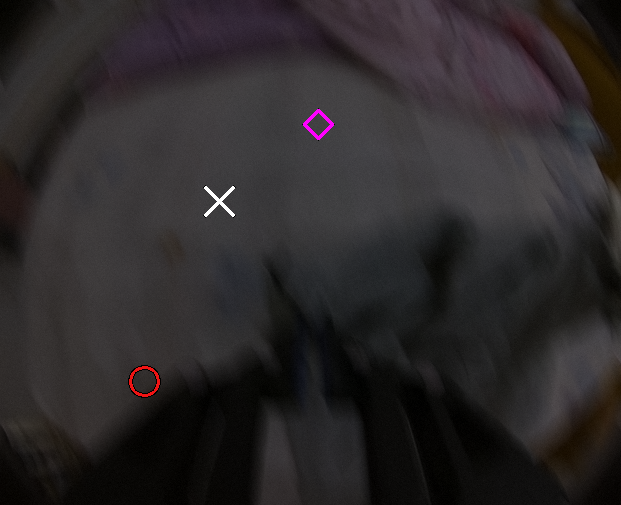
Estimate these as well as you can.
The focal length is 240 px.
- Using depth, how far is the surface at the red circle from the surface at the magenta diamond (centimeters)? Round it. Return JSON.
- {"value_cm": 47}
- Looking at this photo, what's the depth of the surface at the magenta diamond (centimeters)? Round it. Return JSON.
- {"value_cm": 36}
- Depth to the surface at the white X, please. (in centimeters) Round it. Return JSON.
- {"value_cm": 31}
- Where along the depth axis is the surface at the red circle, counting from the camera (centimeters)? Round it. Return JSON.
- {"value_cm": 23}
